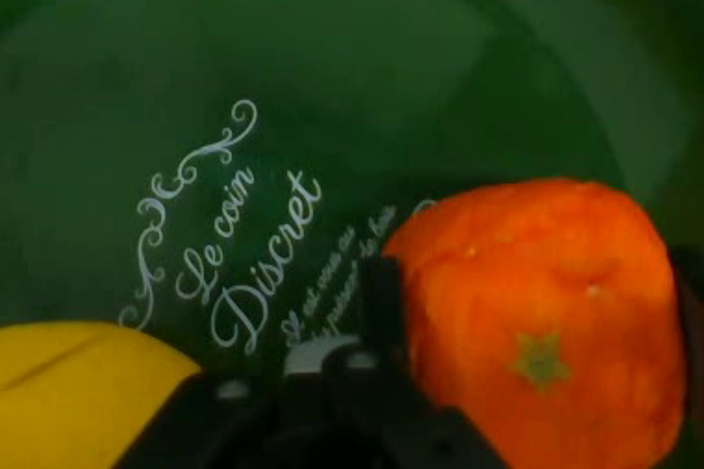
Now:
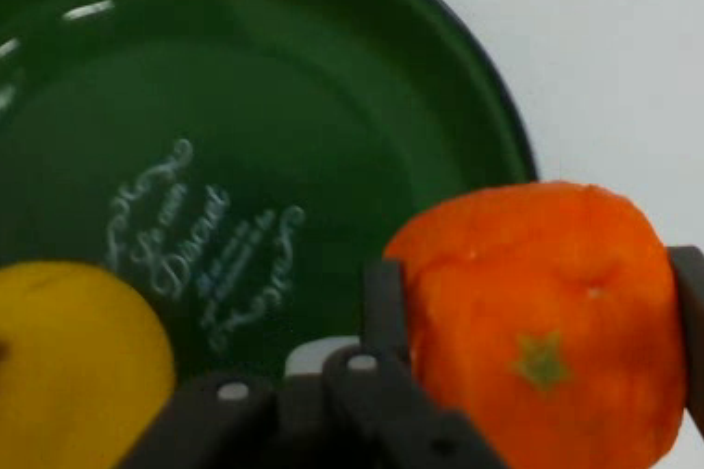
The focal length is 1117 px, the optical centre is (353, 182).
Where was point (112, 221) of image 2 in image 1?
[141, 236]
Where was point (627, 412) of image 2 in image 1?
moved
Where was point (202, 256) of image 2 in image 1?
[287, 285]
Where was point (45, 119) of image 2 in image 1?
[23, 76]
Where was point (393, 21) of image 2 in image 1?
out of view
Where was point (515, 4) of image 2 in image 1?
out of view
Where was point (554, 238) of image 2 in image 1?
moved
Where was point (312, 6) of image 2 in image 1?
out of view
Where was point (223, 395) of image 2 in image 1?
on the gripper
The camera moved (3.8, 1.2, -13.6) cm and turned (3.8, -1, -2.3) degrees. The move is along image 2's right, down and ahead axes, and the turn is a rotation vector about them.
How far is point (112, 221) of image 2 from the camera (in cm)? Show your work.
In image 1: (141, 236)
Lens distortion: small
Corrected for the turn = (141, 236) rotated by (-3.8, 1, 2.3) degrees = (157, 302)
Shift in y = 302 − 221 = 81 px
Pixels from centre = 302 − 182 = 120 px
Depth = (focal length × move down − pixels from centre × move ahead) ÷ shift = (1117 × 1.2 − 120 × (-13.6)) ÷ 81 = (1340.4 − (-1632)) ÷ 81 = 2972.4 ÷ 81 = 36.7 cm
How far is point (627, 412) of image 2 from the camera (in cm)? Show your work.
In image 1: it moved, so can't triangulate
Estimated depth ≈ 17.5 cm
